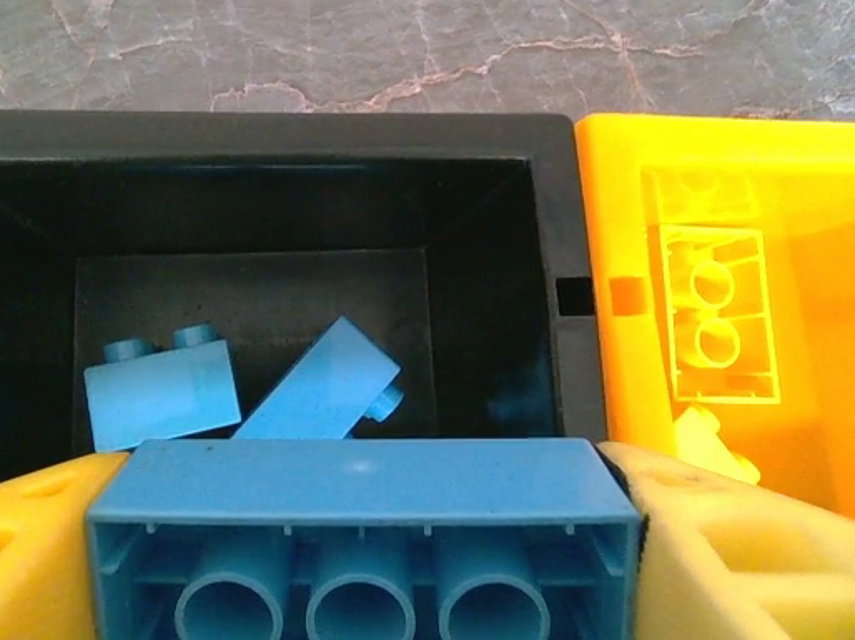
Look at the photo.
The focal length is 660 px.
Give the straight-line distance between the small blue brick @ column 340, row 383 and the tool tip. Measure in inches. Use a full sentence.
The distance separating the small blue brick @ column 340, row 383 from the fingertips is 2.3 inches.
Looking at the image, does the blue lego @ column 252, row 539 sit to the right of the end effector? Return a boolean.
False
Is the orange-yellow bin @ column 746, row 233 positioned less than 3 inches from the arm's fingertips? Return a boolean.
False
